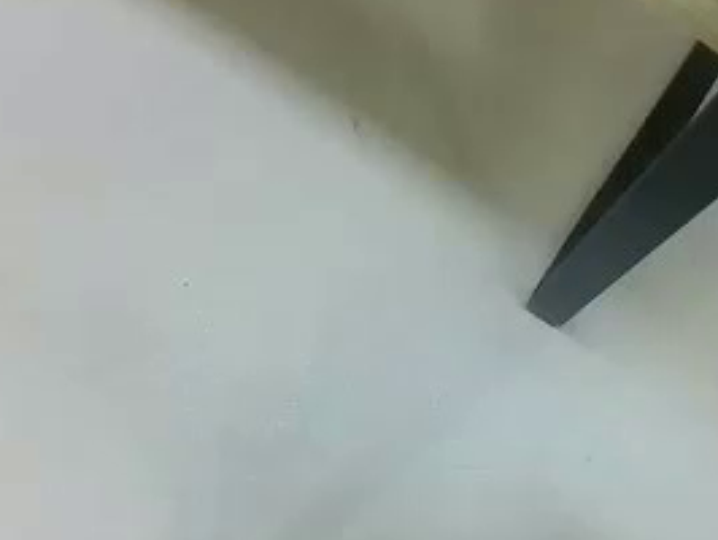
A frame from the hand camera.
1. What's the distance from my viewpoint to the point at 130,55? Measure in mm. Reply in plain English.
It's about 274 millimeters away.
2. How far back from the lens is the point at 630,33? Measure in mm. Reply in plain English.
Estimated at 278 millimeters.
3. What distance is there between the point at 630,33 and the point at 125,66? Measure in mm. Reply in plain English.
Best guess: 149 millimeters.
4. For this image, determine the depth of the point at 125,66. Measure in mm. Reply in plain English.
Approximately 274 millimeters.
